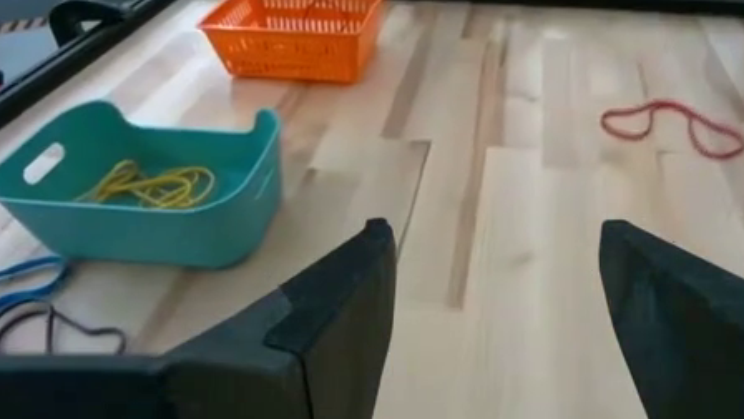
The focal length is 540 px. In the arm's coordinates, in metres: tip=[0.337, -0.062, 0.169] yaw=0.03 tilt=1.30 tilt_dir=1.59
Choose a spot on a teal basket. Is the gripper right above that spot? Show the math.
Teal basket: at (165, 213)
Going straight down, the gripper lands: below the picture
Error right in the picture ≈ -0.159 m
Error up in the picture ≈ 0.133 m
Picture right, in the arm's axes = (cos(yaw), sin(yaw)) = (cos(0.03), sin(0.03)) = (1.000, 0.030)
Picture up, in the arm's axes = (-sin(yaw), cos(yaw)) = (-0.030, 1.000)
Move = error right * picture right + error up * picture up = -0.159 * (1.000, 0.030) + 0.133 * (-0.030, 1.000) = (-0.163, 0.128) m
Goal = tip + move = (0.337, -0.062) + (-0.163, 0.128) = (0.174, 0.066) m
Distance to move = sqrt((-0.163)^2 + 0.128^2) = 0.207 m
Lined up (within 0.02 m)? 0.207 >= 0.02, so no
